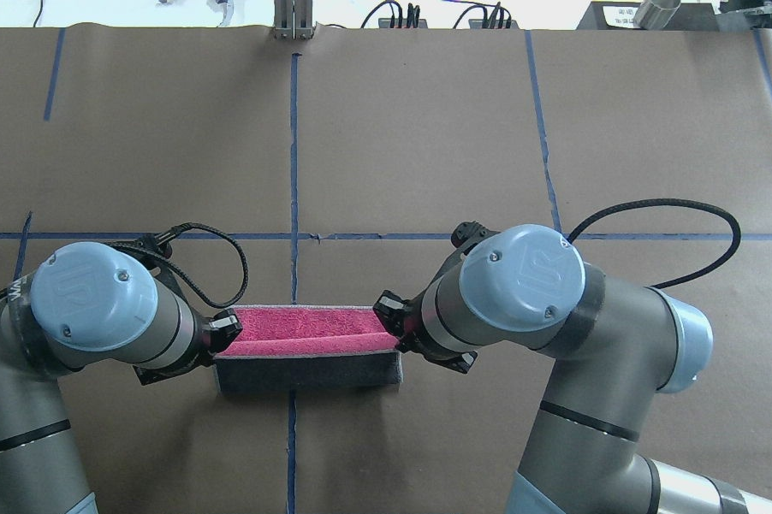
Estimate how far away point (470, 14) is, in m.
1.173
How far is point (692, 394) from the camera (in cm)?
81.8
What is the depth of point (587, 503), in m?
0.439
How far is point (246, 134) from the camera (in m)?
0.960
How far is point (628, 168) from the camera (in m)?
0.942
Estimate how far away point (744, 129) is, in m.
0.976
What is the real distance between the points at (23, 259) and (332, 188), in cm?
47.3
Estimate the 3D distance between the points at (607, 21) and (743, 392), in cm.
69.1
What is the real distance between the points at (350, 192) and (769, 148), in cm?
68.5
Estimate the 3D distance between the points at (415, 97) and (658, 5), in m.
0.499
